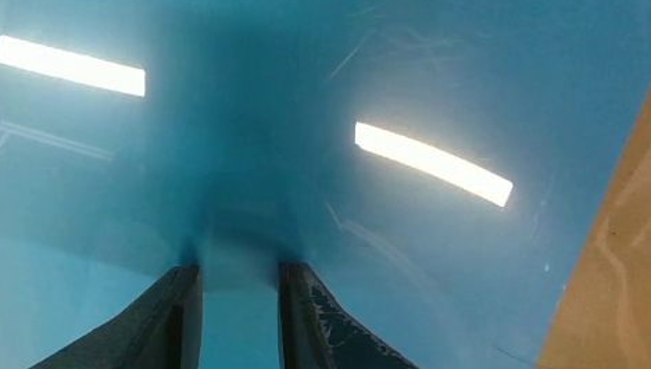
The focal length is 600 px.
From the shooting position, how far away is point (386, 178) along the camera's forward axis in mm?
138

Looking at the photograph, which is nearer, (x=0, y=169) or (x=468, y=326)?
(x=0, y=169)

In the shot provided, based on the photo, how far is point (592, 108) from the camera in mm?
133

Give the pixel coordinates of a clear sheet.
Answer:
(647,253)

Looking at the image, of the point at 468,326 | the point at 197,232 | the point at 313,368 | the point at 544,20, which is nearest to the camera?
the point at 313,368

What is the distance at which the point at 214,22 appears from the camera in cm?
11.7

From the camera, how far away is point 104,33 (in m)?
0.116

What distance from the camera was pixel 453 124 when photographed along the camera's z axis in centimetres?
13.2

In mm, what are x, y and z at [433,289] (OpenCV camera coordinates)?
(27, 27, 155)

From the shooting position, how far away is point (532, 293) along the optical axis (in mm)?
159

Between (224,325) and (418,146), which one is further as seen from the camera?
(224,325)

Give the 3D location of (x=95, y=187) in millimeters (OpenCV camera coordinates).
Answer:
(-53, 1, 133)

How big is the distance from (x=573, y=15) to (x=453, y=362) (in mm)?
96

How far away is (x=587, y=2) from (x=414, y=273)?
7.2cm

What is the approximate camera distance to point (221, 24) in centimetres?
11.7

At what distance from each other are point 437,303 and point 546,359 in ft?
0.130

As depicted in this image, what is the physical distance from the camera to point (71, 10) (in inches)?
4.44

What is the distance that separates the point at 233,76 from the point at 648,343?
136mm
